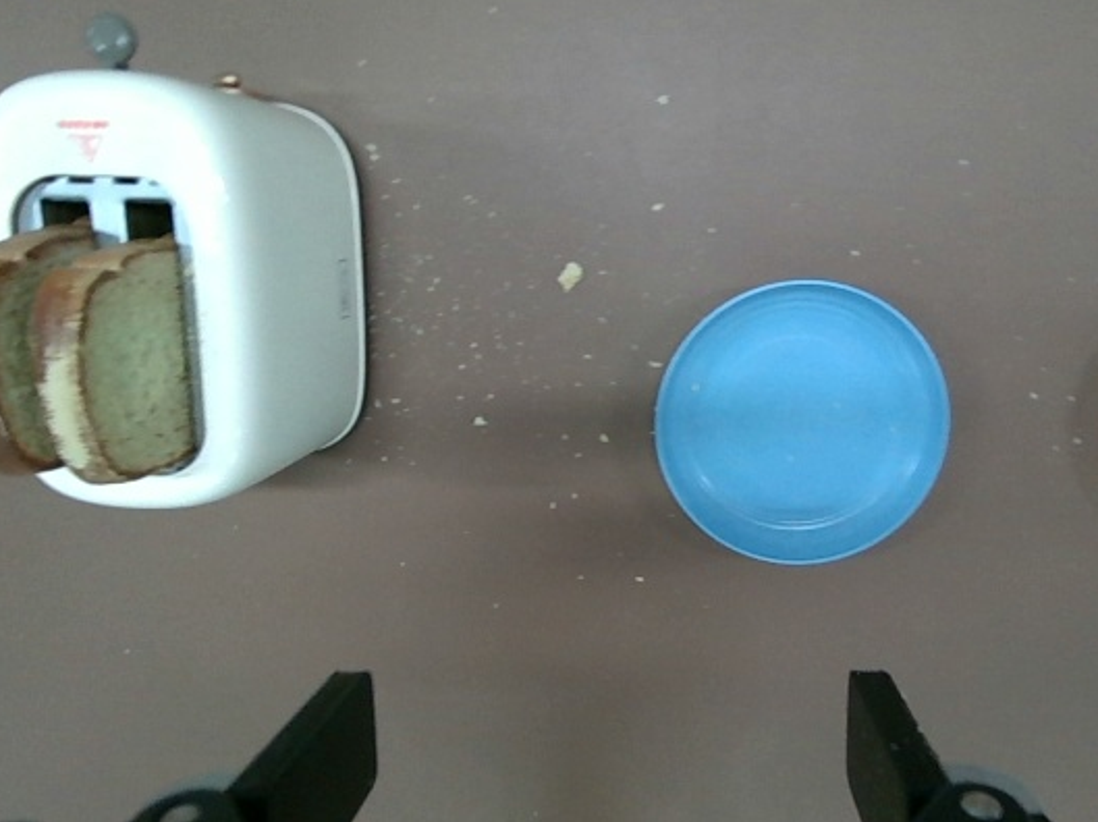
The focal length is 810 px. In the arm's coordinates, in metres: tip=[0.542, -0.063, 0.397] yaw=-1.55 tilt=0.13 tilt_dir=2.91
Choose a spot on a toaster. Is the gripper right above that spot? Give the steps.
Toaster: at (277, 283)
Where the gripper would land: (669, 347)
Error right in the image ≈ -0.204 m
Error up in the image ≈ 0.060 m
Image right, in the arm's axes = (cos(yaw), sin(yaw)) = (cos(-1.55), sin(-1.55)) = (0.021, -1.000)
Image up, in the arm's axes = (-sin(yaw), cos(yaw)) = (1.000, 0.021)
Move = error right · image right + error up · image up = -0.204 · (0.021, -1.000) + 0.060 · (1.000, 0.021) = (0.056, 0.205) m
New position = tip + move = (0.542, -0.063) + (0.056, 0.205) = (0.598, 0.142) m
Length of the move = √(0.056² + 0.205²) = 0.213 m
Lined up (within 0.02 m)? 0.213 ≥ 0.02, so no
